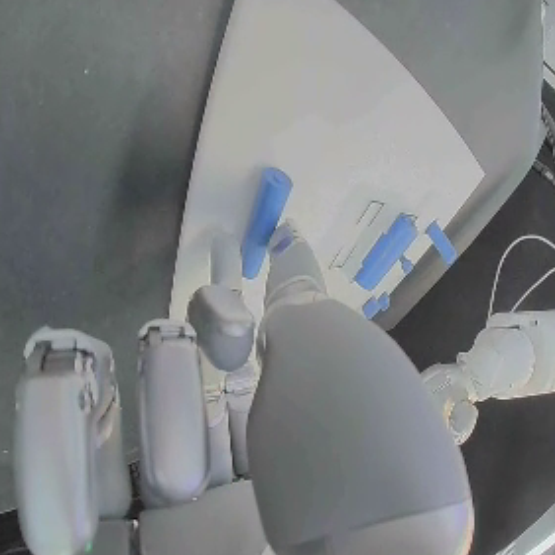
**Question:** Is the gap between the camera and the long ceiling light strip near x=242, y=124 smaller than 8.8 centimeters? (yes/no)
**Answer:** I can't tell, because I don't see any long ceiling light strip.

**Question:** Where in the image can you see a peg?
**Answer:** x=266, y=217

